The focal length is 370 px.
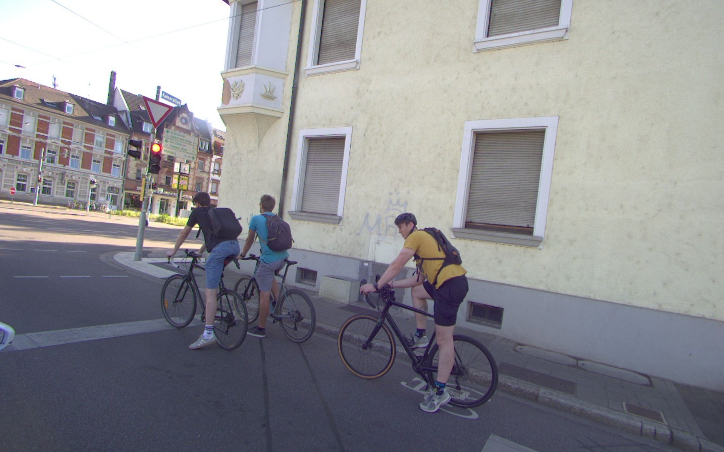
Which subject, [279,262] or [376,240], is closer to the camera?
[279,262]

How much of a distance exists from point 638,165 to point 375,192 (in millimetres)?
4424

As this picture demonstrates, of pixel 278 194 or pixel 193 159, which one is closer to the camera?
pixel 278 194

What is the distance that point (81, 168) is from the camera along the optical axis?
4995cm

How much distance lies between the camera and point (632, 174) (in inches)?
217

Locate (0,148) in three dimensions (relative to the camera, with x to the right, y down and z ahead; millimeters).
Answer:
(-46166, -10736, 47255)

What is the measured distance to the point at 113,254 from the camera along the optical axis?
10.9 meters

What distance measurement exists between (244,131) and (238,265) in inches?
249

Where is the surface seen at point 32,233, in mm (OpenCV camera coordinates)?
(-11784, -99, 13245)

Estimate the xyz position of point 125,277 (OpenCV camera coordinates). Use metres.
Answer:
(-5.10, 0.85, 7.96)

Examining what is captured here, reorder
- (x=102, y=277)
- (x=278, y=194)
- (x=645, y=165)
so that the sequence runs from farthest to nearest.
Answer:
(x=278, y=194) → (x=102, y=277) → (x=645, y=165)

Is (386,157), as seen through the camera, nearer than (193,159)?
Yes

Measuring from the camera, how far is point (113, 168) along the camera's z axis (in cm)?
5334

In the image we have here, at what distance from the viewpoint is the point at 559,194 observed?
5996 mm

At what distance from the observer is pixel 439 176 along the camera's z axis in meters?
7.06

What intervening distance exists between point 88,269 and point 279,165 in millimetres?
4752

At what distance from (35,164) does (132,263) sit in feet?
165

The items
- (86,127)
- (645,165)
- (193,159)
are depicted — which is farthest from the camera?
(86,127)

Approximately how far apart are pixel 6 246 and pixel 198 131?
206 ft

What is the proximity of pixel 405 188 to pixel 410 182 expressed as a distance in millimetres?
162

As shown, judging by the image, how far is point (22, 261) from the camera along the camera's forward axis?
7962 mm

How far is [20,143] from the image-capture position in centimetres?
4443

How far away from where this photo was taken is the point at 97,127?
5044 cm
